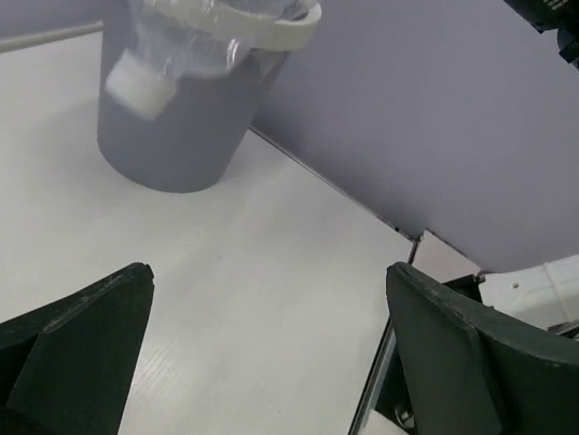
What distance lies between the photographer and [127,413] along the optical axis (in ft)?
1.233

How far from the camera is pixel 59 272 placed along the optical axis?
17.20 inches

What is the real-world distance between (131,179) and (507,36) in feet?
1.843

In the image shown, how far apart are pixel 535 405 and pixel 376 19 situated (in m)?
0.686

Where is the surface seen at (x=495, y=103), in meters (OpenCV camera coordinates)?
(0.314, -0.174, 0.643)

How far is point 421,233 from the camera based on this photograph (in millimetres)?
801

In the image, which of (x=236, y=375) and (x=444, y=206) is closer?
(x=236, y=375)

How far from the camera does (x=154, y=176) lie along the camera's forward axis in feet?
1.837

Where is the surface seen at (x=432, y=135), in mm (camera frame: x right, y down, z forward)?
(239, -137, 706)

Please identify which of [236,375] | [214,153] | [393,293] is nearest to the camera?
[393,293]

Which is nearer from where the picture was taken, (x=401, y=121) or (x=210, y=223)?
(x=210, y=223)

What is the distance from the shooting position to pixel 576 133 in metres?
0.619

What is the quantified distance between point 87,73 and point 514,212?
74.8 centimetres

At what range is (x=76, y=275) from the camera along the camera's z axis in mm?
442

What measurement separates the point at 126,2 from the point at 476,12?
0.468 m

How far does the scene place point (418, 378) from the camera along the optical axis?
115mm

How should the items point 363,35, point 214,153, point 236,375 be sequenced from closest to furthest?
point 236,375 → point 214,153 → point 363,35

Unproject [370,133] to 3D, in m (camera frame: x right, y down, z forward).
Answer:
(0.143, -0.148, 0.748)

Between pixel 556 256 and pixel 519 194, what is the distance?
13.2cm

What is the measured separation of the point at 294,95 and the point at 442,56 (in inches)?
10.15

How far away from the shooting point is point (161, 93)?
1.550 feet

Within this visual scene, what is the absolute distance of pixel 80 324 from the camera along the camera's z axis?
9.8cm

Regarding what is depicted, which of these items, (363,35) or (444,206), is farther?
(444,206)
